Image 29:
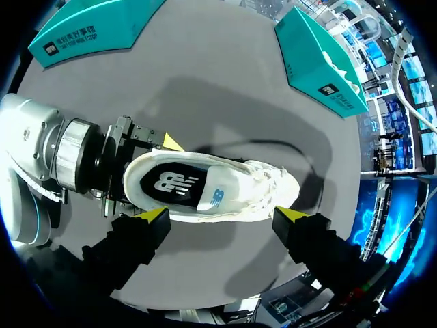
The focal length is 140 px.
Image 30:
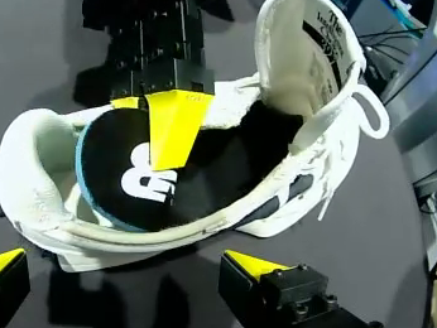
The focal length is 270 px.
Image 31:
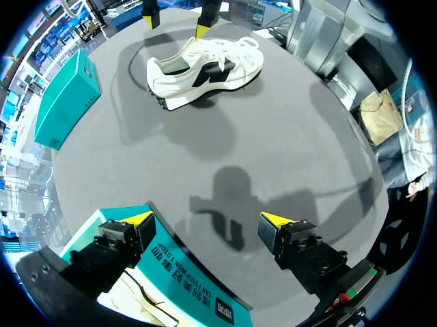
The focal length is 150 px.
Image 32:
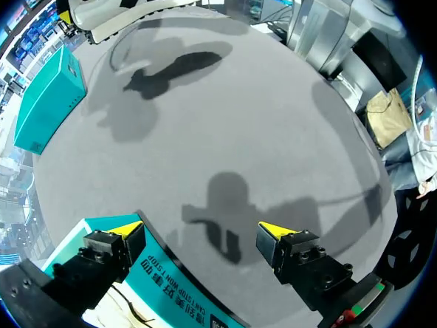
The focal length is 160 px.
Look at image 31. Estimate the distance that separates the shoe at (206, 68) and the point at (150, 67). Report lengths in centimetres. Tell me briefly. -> Looks like 10.7 centimeters.
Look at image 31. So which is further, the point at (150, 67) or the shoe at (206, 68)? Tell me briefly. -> The shoe at (206, 68) is further.
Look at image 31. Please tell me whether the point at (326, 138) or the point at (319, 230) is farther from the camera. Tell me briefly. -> The point at (326, 138) lies farther out.
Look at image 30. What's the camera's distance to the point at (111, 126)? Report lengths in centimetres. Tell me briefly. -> Roughly 11.4 centimeters.
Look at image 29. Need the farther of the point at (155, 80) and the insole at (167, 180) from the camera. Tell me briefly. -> Looks like the point at (155, 80).
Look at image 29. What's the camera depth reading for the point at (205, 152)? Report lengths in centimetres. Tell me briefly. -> The depth is 24.9 centimeters.
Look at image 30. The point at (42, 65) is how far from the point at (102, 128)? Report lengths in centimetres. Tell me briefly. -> roughly 17.4 centimeters
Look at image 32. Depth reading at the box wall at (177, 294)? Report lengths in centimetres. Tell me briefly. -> The box wall at (177, 294) sits about 16.0 centimeters away.
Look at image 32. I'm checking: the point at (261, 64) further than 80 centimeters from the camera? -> No
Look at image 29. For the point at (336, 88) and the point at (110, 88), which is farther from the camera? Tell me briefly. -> The point at (336, 88), it's more distant.
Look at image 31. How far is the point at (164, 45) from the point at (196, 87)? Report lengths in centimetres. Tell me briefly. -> Best guess: 31.5 centimeters.
